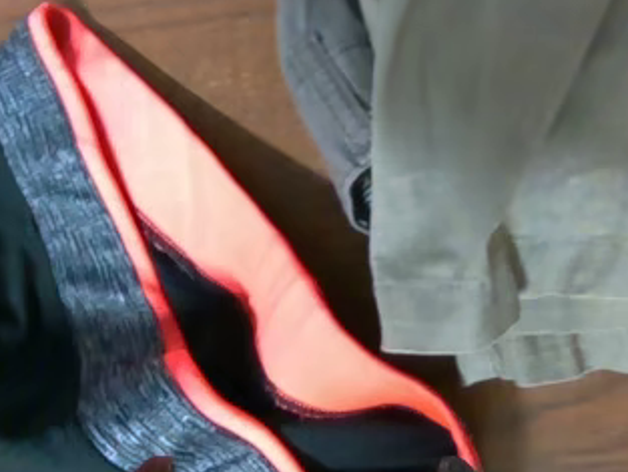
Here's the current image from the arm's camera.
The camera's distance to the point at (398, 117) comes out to 7.4 in.
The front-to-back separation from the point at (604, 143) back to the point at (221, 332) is 3.2 in.
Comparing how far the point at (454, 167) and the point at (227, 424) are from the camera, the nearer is the point at (454, 167).
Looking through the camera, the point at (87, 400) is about 10.1 in away.
